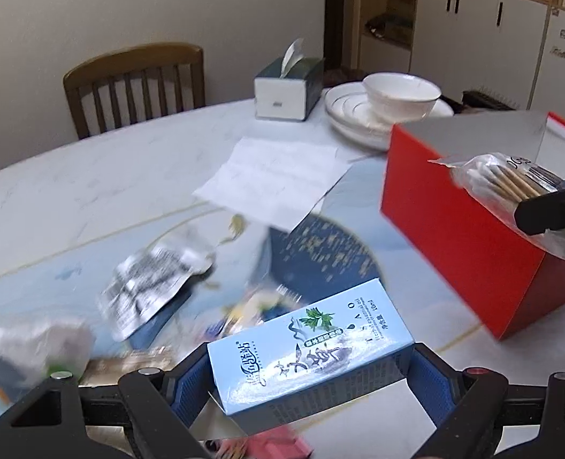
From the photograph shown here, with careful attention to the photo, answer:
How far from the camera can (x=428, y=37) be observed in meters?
2.330

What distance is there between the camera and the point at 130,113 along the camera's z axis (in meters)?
1.226

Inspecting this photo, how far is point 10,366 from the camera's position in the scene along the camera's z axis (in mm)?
194

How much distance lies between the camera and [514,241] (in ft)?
0.859

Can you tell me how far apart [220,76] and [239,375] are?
4.419 feet

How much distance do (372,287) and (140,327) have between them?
0.827 ft

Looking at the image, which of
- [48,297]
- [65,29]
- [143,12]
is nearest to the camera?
[48,297]

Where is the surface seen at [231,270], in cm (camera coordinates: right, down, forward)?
(-4.8, 3.9, 38.0)

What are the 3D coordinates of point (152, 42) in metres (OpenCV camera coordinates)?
(-0.423, -0.602, 1.146)

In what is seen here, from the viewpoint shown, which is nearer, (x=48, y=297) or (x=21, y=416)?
(x=21, y=416)

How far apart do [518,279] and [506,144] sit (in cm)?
27.2

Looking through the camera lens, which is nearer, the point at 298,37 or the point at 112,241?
the point at 112,241

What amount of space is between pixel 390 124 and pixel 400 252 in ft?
0.789

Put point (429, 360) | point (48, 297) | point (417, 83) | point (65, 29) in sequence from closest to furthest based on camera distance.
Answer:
point (429, 360) → point (48, 297) → point (417, 83) → point (65, 29)

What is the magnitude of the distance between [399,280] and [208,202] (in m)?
0.238

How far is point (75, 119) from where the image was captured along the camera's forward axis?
3.709 ft

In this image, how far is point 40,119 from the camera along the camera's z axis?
43.21 inches

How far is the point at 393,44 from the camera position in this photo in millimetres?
2677

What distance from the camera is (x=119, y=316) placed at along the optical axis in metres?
0.330

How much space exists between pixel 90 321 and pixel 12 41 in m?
1.093

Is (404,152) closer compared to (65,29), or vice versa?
(404,152)

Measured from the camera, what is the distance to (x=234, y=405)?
11.8cm

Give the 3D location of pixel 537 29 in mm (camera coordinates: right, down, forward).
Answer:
(1294, -1076, 1590)
